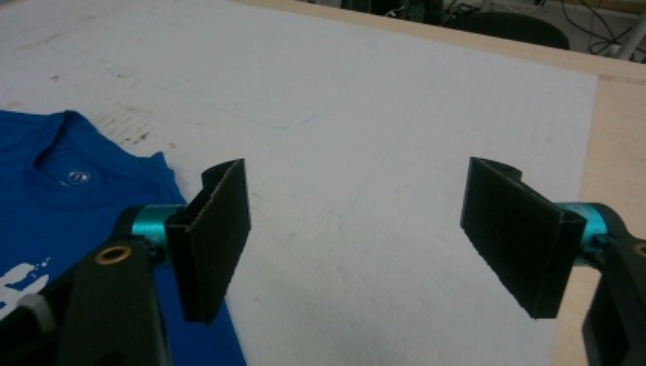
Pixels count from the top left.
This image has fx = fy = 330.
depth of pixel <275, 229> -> approx. 20.8 centimeters
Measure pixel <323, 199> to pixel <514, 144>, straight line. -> approx. 15.1 centimeters
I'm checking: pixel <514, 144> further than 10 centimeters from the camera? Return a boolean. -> true
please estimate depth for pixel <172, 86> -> approx. 33.2 centimeters
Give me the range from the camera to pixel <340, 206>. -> approx. 21.8 centimeters
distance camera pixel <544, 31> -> approx. 84.6 centimeters
